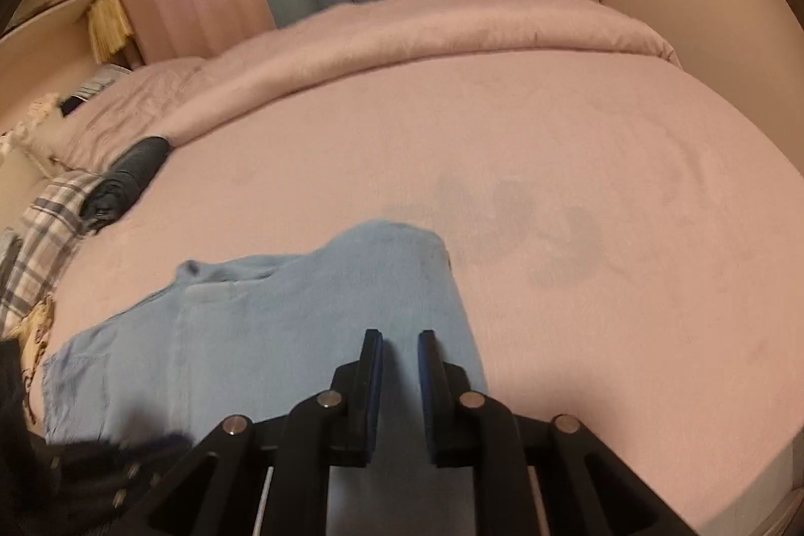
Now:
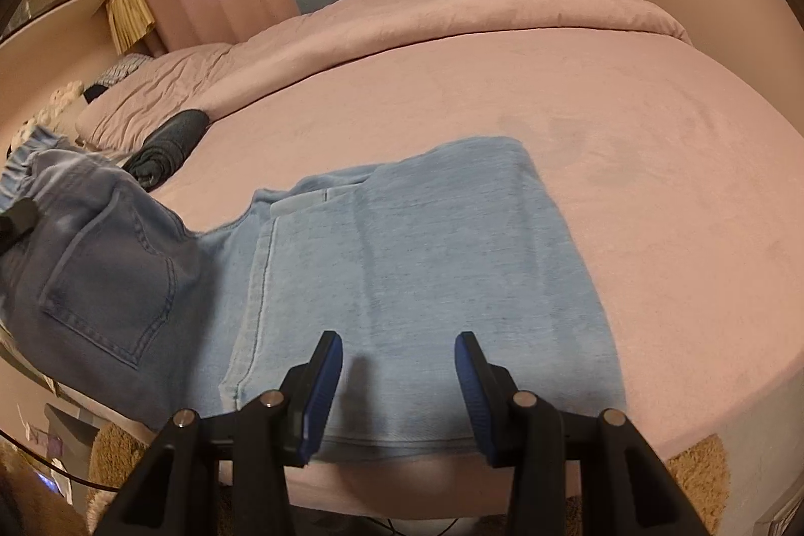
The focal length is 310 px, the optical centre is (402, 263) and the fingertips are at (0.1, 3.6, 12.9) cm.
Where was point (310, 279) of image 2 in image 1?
[219, 385]
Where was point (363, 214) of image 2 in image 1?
[262, 317]
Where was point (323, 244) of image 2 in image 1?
[229, 346]
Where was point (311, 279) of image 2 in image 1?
[220, 384]
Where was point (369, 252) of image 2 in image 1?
[270, 358]
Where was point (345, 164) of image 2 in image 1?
[260, 246]
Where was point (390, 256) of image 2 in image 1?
[287, 365]
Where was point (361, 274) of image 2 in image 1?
[263, 383]
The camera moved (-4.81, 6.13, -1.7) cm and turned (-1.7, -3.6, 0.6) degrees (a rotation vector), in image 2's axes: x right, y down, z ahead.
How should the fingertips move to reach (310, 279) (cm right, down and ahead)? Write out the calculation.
Match in image 1: (219, 385)
Lens distortion: too large to triangulate
Depth ≈ 18.3 cm
Right of the camera ≈ -5.6 cm
Down from the camera ≈ 1.0 cm
Offset = (right, down, depth) - fingertips = (-5.6, 1.0, 18.3) - (0.1, 3.6, 12.9) = (-5.7, -2.6, 5.4) cm
Between the fingers? no
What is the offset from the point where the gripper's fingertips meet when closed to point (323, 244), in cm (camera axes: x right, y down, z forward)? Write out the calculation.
Match in image 1: (229, 346)
Lens distortion: too large to triangulate
Depth ≈ 19.5 cm
Right of the camera = (x - centre x) · depth / focal length = (323 - 402) · 19.5 / 310 = -5.0 cm
Down from the camera = (y - centre y) · depth / focal length = (244 - 263) · 19.5 / 310 = -1.2 cm
Offset = (right, down, depth) - fingertips = (-5.0, -1.2, 19.5) - (0.1, 3.6, 12.9) = (-5.1, -4.8, 6.6) cm
Between the fingers? no
